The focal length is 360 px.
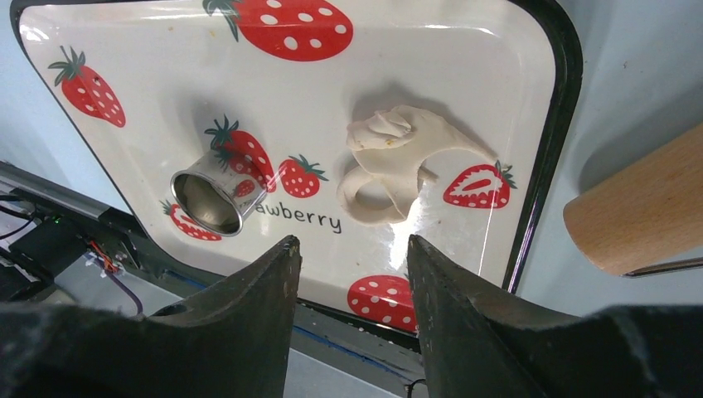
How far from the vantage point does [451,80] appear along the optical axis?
167mm

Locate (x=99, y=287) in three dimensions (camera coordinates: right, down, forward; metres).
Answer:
(-0.465, 0.158, 0.643)

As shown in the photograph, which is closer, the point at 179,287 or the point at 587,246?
the point at 587,246

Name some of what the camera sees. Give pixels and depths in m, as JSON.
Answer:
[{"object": "dough", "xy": [397, 162], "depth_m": 0.202}, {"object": "strawberry plate", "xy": [464, 75], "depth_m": 0.163}]

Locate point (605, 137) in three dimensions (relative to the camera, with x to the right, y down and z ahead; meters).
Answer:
(0.114, -0.029, 0.160)

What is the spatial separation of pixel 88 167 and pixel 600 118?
0.44 m

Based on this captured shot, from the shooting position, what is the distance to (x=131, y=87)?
0.847ft

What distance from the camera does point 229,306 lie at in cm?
7.5

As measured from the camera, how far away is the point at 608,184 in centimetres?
15.9

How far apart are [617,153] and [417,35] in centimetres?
10.7

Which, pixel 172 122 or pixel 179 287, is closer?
pixel 172 122

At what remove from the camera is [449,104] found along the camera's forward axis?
6.90 inches

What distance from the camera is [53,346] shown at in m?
0.03

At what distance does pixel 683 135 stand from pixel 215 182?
0.24m

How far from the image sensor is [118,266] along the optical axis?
0.52 m

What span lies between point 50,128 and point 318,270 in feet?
0.98

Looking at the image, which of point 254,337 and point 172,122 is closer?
point 254,337

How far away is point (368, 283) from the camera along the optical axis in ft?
1.00
